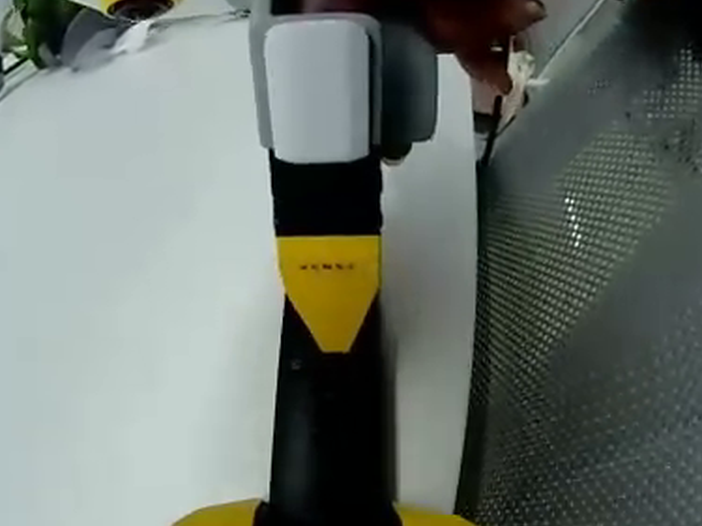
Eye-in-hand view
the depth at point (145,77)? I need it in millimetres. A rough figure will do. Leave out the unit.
339
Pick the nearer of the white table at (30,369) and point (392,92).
point (392,92)
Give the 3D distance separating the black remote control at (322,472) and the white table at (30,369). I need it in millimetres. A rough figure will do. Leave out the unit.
150
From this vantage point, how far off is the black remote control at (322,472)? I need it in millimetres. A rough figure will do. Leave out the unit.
102
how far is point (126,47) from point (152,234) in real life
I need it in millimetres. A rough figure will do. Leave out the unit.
407
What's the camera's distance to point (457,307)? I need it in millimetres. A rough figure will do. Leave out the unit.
167
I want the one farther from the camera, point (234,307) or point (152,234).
point (152,234)
